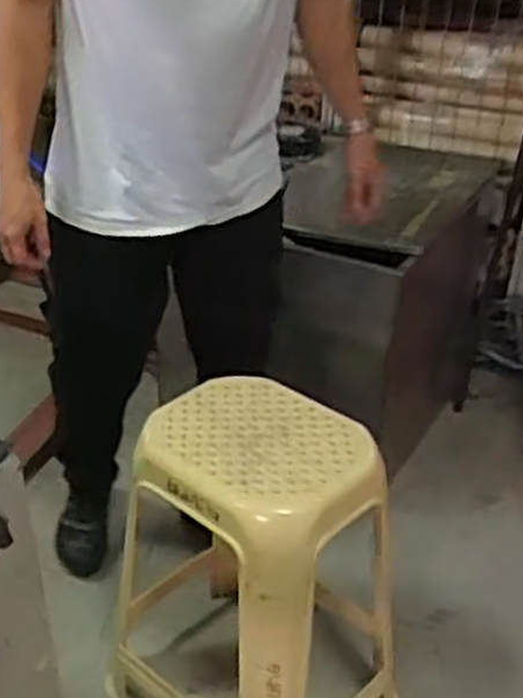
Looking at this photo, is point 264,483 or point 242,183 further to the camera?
point 242,183

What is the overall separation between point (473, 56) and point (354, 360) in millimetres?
985

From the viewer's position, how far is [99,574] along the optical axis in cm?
175.8

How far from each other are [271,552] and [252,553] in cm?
2.5

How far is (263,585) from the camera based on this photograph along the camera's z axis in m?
1.11

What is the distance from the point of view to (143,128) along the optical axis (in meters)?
1.30

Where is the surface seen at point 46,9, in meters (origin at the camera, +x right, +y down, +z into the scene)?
(-0.305, -0.474, 1.237)

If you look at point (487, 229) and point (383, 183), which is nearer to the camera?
point (383, 183)

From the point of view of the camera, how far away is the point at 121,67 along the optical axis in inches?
48.85

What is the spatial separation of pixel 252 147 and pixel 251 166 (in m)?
0.03

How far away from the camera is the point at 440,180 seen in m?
2.10

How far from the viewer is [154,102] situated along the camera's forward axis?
1.29m

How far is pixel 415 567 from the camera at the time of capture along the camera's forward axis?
180.8 cm

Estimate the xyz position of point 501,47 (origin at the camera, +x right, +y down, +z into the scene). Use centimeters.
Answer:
(61.8, -77.6, 237.2)

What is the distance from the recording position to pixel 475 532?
6.349 ft

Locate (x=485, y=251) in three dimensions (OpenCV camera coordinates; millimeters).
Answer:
(610, -260, 2438)

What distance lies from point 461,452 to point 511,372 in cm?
38.3

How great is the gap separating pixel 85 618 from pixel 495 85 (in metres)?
1.71

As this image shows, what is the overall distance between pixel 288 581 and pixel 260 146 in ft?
2.42

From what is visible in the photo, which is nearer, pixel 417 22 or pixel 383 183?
pixel 383 183

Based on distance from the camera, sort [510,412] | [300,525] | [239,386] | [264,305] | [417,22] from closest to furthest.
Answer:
[300,525]
[239,386]
[264,305]
[510,412]
[417,22]

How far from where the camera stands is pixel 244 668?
116.4 centimetres

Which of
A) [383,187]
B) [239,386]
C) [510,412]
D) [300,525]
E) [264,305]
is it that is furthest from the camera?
[510,412]
